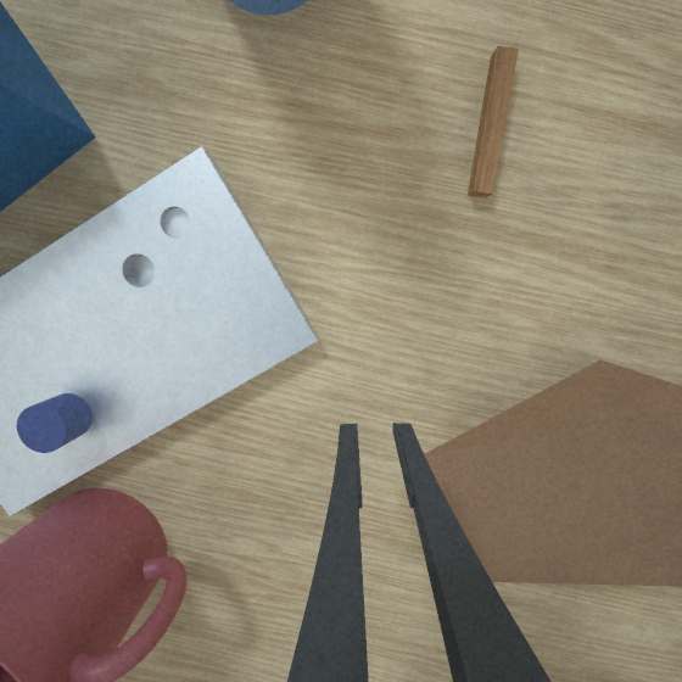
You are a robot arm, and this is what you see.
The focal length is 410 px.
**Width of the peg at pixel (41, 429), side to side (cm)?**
2.4 cm.

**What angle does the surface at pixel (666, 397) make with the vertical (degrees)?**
0 deg.

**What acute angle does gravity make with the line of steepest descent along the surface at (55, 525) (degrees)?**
1 deg.

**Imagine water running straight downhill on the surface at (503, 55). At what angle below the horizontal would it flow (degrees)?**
1 deg.

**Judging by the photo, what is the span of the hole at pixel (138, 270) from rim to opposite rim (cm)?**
1.7 cm.

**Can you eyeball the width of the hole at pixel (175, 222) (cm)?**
1.5 cm.

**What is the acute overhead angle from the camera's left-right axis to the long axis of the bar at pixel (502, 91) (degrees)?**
83 deg.

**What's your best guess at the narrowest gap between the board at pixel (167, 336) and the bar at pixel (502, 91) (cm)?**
10.2 cm.

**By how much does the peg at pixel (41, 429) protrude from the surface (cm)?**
2.0 cm.

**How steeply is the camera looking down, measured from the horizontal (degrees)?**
81 deg.

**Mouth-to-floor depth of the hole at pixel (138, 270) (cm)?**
0.9 cm.

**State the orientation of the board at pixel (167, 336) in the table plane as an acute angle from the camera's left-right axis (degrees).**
30 deg.

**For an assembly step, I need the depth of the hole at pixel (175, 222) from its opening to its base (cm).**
0.5 cm.

